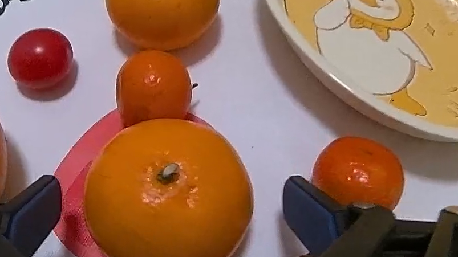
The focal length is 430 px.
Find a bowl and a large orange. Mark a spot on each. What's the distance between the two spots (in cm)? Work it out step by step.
Bowl: pixel (395, 7), depth ≈ 23.7 cm
Large orange: pixel (167, 192), depth ≈ 13.2 cm
Difference in the image plane ≈ 16.5 cm
Depth difference = 23.7 − 13.2 = 10.5 cm
Distance = √(difference in the image plane² + depth difference²) = √(16.5² + 10.5²) = 19.6 cm
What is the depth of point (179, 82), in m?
0.181
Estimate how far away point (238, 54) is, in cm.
22.6
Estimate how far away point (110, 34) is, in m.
0.237
